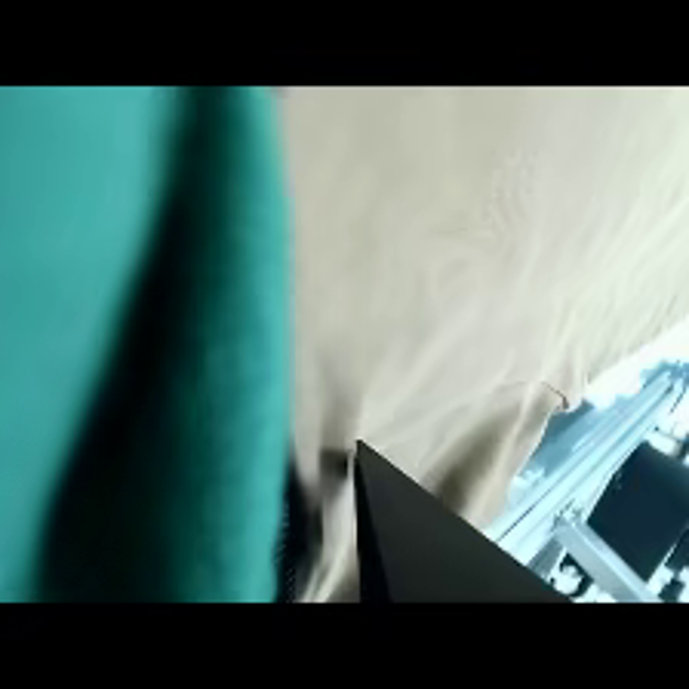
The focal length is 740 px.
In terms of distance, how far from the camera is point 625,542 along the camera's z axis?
65.2 cm

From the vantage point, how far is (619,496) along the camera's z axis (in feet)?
2.161

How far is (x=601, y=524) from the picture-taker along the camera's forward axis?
665 mm

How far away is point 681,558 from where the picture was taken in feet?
2.096
